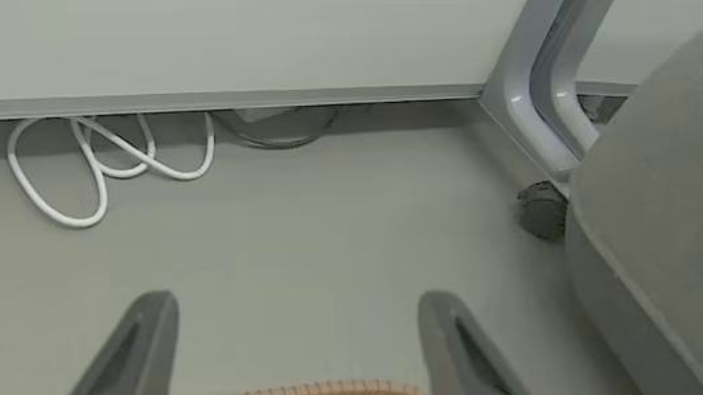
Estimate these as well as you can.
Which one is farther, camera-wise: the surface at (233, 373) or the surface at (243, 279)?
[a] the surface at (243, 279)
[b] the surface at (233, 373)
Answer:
[a] the surface at (243, 279)
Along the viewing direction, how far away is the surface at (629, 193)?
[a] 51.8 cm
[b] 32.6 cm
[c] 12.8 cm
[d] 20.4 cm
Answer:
[a] 51.8 cm
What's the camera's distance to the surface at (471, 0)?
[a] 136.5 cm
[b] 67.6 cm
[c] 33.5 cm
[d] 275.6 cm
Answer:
[b] 67.6 cm
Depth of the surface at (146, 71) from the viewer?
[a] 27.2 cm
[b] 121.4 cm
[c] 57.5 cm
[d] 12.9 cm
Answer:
[c] 57.5 cm
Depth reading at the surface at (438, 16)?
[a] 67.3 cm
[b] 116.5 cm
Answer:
[a] 67.3 cm
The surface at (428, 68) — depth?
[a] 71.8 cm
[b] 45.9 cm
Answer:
[a] 71.8 cm
